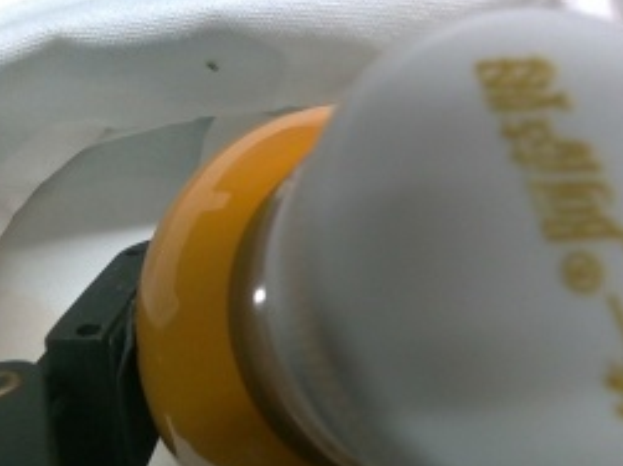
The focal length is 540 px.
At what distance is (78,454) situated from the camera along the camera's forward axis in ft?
0.272

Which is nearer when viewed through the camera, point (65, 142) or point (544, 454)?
point (544, 454)

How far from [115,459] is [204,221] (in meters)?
0.041

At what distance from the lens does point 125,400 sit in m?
0.085

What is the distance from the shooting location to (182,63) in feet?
0.425

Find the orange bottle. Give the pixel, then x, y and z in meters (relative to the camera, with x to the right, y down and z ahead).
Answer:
(224, 350), at (-0.013, 0.017, 0.077)

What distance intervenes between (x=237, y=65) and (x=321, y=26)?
24 millimetres

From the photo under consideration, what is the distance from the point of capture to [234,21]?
0.398 feet

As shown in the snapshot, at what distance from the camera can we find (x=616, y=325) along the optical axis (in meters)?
0.045

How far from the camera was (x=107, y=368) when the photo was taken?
0.269 feet

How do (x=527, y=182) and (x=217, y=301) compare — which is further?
(x=217, y=301)

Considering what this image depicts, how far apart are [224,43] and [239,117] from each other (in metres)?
0.079

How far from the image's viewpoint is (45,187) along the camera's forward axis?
19.2 centimetres

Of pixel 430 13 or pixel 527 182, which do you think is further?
pixel 430 13

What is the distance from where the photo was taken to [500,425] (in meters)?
0.044

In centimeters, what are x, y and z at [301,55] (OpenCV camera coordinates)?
(-0.3, -4.5, 13.6)

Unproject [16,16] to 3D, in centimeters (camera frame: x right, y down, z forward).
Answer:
(-6.6, -4.9, 11.8)

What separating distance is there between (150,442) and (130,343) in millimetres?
19
